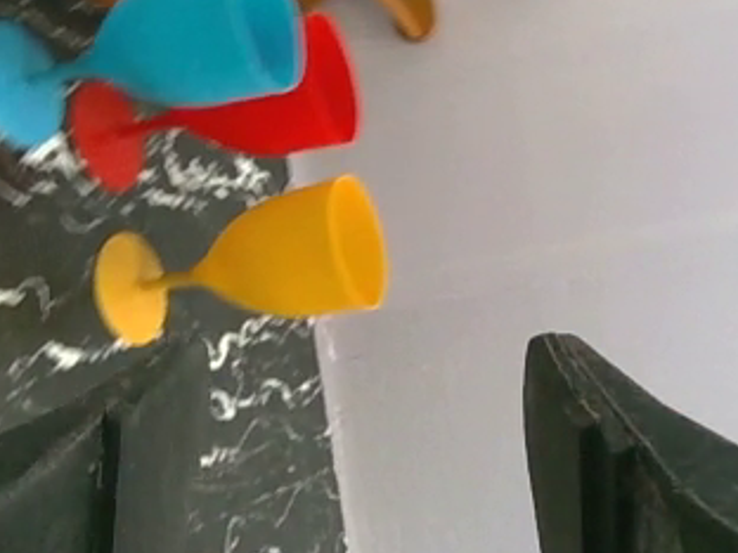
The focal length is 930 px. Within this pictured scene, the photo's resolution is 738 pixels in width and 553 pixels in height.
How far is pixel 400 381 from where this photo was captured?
0.883 meters

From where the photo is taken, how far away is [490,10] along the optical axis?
33.86 inches

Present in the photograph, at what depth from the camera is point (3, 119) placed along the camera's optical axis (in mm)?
538

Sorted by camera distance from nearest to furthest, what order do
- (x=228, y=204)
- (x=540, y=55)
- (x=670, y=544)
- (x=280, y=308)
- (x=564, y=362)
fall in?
(x=670, y=544) → (x=564, y=362) → (x=280, y=308) → (x=228, y=204) → (x=540, y=55)

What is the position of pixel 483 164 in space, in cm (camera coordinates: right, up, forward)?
(10.8, 10.5, 86.2)

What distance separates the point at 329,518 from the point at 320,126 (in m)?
0.428

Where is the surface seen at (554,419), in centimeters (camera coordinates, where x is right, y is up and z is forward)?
(2.5, -1.9, 12.3)

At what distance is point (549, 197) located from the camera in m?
0.842

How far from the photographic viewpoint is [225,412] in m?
0.714

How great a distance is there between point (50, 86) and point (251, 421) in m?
0.306

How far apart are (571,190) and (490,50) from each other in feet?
0.499

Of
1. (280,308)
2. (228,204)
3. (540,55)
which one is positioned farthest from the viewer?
(540,55)

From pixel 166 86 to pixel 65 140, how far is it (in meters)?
0.125

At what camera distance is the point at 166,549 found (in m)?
0.124

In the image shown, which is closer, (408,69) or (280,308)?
(280,308)

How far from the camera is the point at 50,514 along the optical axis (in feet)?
0.271

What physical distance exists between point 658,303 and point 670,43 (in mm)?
231

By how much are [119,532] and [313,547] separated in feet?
2.418

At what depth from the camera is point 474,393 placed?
86.2 centimetres

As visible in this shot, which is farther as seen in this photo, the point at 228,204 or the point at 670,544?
the point at 228,204

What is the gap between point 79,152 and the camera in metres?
0.598

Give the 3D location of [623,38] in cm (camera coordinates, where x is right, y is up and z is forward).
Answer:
(23.0, 21.5, 82.1)

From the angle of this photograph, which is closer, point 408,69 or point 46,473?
point 46,473
